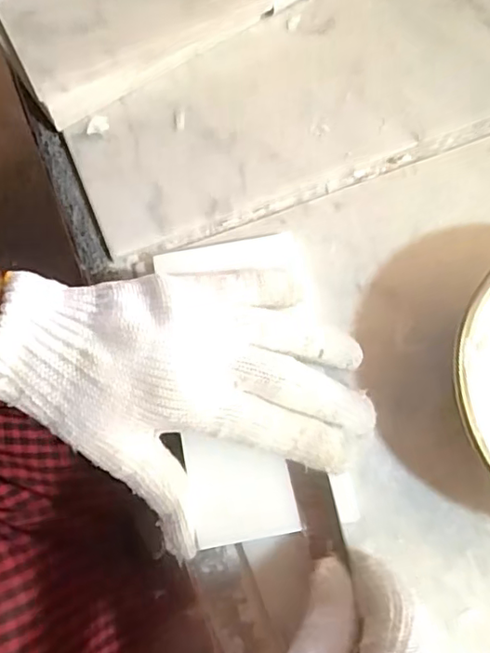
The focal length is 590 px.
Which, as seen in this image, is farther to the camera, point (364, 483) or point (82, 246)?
point (82, 246)

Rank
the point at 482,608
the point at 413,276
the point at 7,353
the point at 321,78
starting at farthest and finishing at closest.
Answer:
the point at 321,78 > the point at 413,276 > the point at 482,608 > the point at 7,353

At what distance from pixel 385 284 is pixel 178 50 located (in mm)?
188

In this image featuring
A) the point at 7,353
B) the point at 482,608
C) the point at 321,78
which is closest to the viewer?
the point at 7,353

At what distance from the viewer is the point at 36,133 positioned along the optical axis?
35.7cm

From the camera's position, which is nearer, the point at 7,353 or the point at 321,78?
the point at 7,353

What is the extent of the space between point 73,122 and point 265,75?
0.122 m

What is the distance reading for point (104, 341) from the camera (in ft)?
0.826

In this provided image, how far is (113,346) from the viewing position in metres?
0.250

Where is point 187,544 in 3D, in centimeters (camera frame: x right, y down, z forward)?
(-2.7, 10.0, 26.9)

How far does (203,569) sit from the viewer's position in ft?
0.932

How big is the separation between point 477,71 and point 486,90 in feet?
0.049

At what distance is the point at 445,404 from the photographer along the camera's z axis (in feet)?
0.986

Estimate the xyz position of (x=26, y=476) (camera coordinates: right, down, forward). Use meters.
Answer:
(-0.160, 0.109, 0.420)

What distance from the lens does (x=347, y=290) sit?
317 millimetres

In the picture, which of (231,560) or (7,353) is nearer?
(7,353)

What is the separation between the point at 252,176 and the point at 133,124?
0.076m

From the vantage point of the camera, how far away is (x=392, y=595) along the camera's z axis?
22.8cm

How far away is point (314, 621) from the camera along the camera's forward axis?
0.237 metres

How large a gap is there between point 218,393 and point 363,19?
268 millimetres

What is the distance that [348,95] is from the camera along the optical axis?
355 millimetres

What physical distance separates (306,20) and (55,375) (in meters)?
0.283

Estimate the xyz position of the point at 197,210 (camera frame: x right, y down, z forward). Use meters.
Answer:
(-0.028, -0.065, 0.329)
